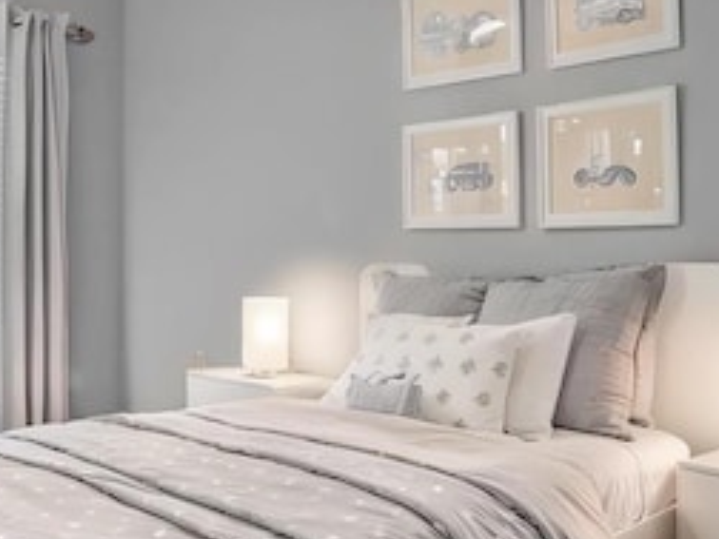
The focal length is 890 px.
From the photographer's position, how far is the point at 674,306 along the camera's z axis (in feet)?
9.72

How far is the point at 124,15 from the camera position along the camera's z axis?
15.8ft

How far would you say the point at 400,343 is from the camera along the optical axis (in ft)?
9.71

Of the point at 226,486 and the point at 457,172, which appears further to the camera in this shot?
the point at 457,172

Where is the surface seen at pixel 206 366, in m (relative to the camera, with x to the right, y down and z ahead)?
(-0.78, 0.49, 4.43)

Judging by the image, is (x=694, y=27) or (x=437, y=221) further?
(x=437, y=221)

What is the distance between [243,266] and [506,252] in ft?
4.45

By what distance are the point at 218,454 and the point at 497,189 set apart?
1.56 m

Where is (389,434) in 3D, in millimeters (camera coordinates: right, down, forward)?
(61, 455, 2575)

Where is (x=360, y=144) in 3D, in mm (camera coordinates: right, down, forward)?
(-16, -522, 3770)

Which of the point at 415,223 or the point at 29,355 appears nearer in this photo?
the point at 415,223

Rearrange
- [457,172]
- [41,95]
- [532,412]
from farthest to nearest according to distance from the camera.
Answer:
[41,95] → [457,172] → [532,412]

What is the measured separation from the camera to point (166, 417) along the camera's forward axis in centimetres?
268

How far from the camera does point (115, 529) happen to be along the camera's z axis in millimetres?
1709

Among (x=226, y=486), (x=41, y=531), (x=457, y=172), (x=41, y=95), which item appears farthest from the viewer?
(x=41, y=95)

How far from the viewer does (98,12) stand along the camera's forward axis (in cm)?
467

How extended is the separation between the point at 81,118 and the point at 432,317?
2.47 meters

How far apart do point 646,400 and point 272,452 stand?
1.23 m

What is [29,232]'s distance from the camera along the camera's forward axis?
4290mm

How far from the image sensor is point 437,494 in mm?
2021

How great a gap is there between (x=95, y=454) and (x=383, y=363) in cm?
105

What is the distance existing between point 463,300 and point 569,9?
3.37ft

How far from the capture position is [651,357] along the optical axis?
2.95 metres
